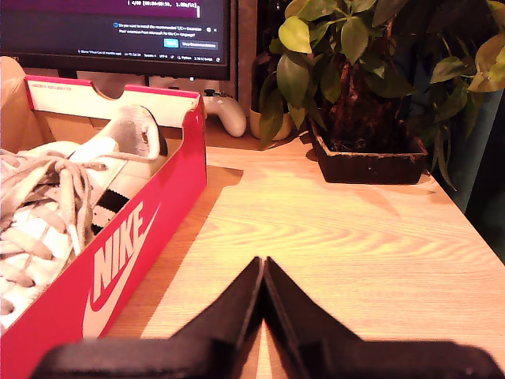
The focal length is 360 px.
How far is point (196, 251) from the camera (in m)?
0.328
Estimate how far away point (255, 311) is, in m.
0.099
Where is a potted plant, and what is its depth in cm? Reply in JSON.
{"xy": [363, 103], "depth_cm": 46.3}
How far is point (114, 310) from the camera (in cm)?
25.5
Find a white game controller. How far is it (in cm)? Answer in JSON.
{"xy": [224, 110], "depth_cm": 54.6}
